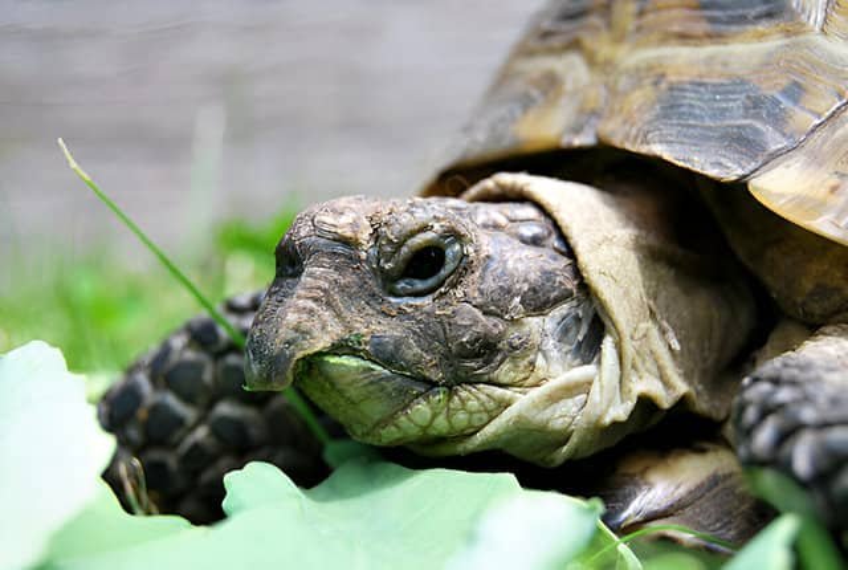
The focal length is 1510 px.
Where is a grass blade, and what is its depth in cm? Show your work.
Location: (190, 286)
Edges: (57, 141), (327, 440)
Apparent span = √((327 − 57)² + (440 − 141)²) = 403 px
True span ≈ 4.0 cm
Depth = focal length × true span ÷ apparent span = 1510 × 4.0 ÷ 403 = 15.0 cm
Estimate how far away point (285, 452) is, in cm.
16.7
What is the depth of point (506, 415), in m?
0.135
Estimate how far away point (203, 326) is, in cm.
16.7
